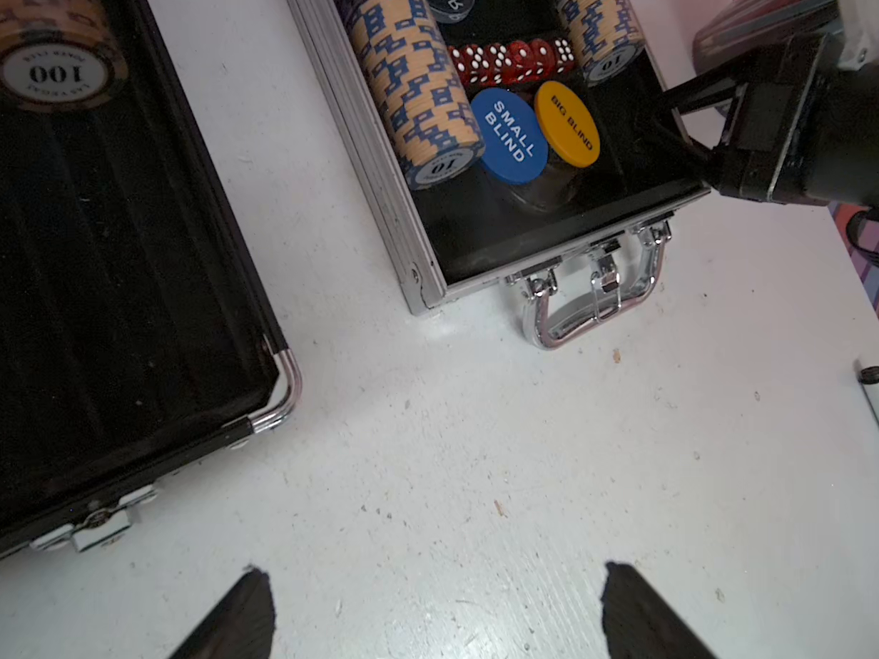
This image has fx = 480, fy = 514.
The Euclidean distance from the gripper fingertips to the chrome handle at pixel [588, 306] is 183 mm.
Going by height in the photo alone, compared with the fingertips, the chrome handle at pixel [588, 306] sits higher.
